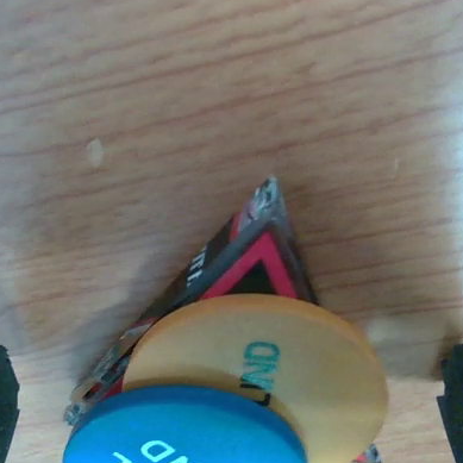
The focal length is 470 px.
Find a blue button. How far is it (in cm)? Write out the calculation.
Location: (174, 435)
Opposite edges: (72, 436), (296, 436)
Apparent size = 296 − 72 = 224 px
Physical size ≈ 4.1 cm
Depth = focal length × physical size / apparent size = 470 × 4.1 / 224 = 8.6 cm
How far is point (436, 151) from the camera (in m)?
0.074
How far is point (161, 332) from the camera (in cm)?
7.8
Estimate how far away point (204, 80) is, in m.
0.071
